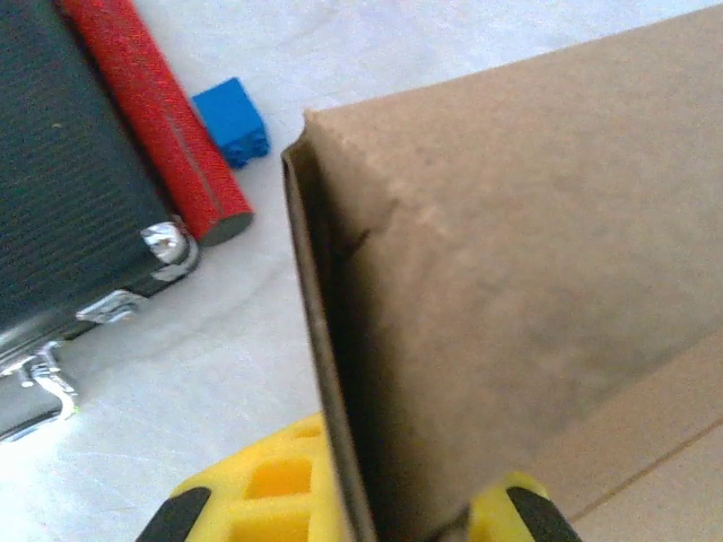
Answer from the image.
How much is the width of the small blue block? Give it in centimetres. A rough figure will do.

3 cm

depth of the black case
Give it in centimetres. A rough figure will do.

22 cm

